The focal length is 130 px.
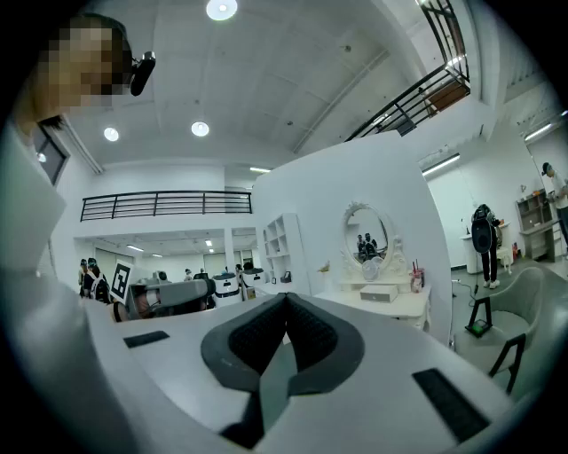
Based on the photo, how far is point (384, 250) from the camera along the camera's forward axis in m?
1.031

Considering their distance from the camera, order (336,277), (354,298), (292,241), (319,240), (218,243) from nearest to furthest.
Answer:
(354,298) → (336,277) → (319,240) → (292,241) → (218,243)

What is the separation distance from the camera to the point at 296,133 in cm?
490.7

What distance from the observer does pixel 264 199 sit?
3363mm

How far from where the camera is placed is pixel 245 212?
4243 mm

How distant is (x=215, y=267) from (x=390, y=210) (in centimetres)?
597.4

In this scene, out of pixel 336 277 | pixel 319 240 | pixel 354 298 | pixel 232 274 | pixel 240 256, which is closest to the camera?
pixel 354 298

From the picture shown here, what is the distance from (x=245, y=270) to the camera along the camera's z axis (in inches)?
124.96

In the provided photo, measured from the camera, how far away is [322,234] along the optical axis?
1.660 metres

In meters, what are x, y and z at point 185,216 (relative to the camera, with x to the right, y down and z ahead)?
(-2.903, -0.310, 3.274)

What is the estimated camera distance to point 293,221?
2.122 m

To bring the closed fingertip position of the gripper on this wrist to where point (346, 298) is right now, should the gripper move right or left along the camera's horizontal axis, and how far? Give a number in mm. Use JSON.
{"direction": "right", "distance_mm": 517}

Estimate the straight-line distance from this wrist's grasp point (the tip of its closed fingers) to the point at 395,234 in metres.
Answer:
1.209

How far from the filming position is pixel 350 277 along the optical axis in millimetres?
1283

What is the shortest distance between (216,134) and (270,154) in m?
2.270

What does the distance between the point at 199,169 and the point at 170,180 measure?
105.1 cm

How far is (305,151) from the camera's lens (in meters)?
5.870

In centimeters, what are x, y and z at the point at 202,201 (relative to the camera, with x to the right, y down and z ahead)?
(-257.8, -79.8, 367.6)

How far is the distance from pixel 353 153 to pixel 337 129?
17.188 feet

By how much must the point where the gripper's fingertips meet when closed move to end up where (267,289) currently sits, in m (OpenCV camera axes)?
(-0.297, 0.934, 1.895)

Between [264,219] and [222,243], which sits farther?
[222,243]

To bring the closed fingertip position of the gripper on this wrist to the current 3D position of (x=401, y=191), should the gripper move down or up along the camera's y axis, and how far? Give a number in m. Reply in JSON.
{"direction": "up", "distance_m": 0.341}

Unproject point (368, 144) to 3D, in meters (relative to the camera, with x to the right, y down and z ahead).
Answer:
(0.803, -0.820, 1.062)

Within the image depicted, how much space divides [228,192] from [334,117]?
4.985 metres

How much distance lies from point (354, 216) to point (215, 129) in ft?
17.902

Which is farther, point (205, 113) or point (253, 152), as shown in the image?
point (253, 152)

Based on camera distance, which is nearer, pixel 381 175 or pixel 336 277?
pixel 381 175
